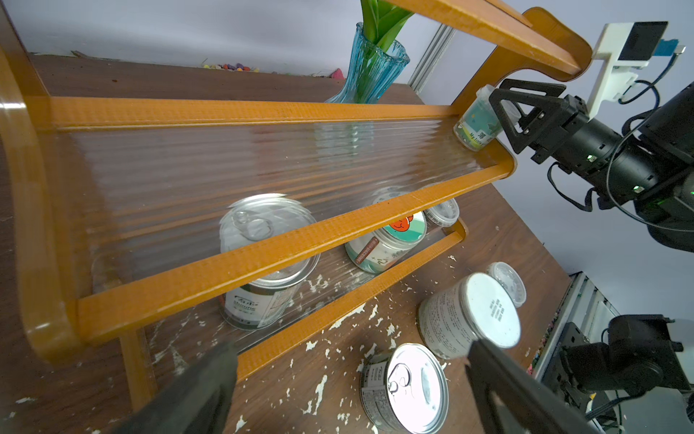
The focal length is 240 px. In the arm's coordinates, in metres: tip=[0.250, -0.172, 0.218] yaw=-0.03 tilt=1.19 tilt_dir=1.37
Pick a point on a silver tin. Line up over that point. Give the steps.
Silver tin: pixel (403, 378)
Where the gripper would land: (268, 396)
Error right in the image ≈ 0.123 m
Error up in the image ≈ 0.014 m
Image right, in the arm's axes = (cos(yaw), sin(yaw)) = (cos(-0.03), sin(-0.03)) = (1.000, -0.030)
Image up, in the arm's axes = (-sin(yaw), cos(yaw)) = (0.030, 1.000)
Move = error right × image right + error up × image up = 0.123 × (1.000, -0.030) + 0.014 × (0.030, 1.000) = (0.123, 0.010) m
Target = tip + move = (0.250, -0.172) + (0.123, 0.010) = (0.373, -0.162) m
Length of the move = √(0.123² + 0.010²) = 0.123 m
Lined up to begin with (within 0.02 m)? 0.123 ≥ 0.02, so no
